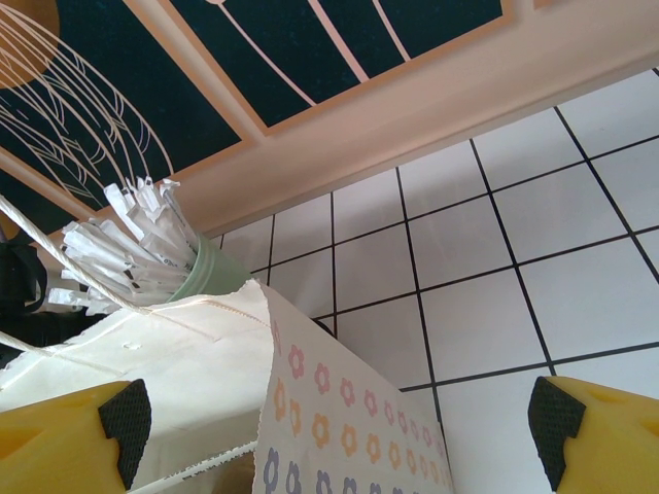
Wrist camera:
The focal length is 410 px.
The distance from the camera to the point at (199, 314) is 19.0cm.
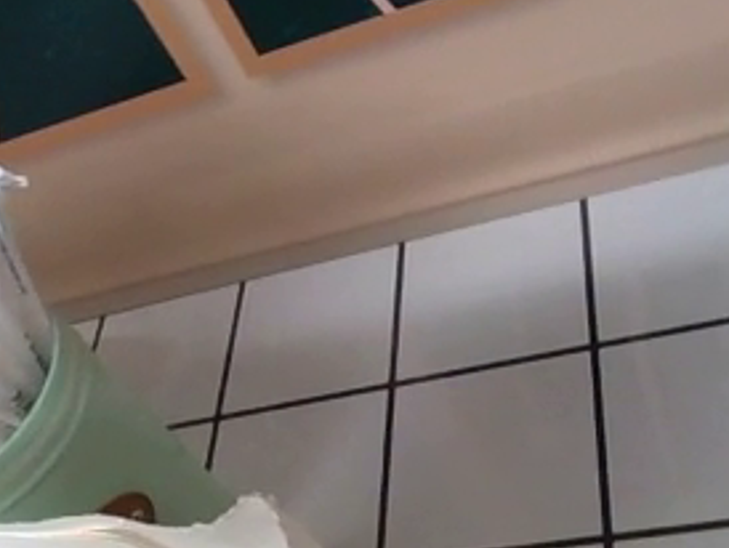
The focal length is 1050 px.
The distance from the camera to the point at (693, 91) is 54.5cm.
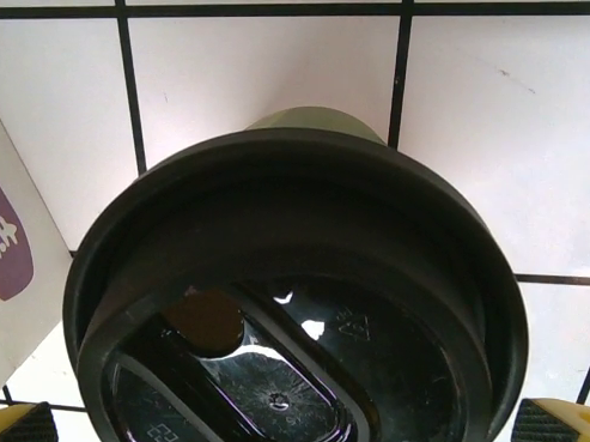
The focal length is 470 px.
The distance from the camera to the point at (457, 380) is 7.5cm.
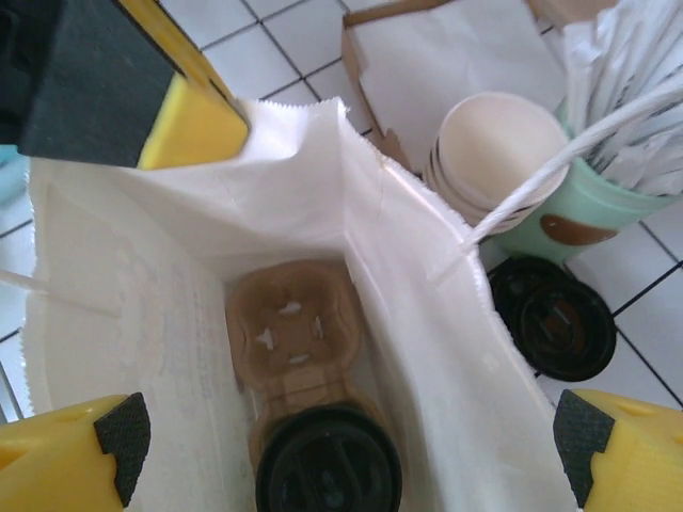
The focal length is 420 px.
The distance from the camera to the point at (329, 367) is 34.8cm.
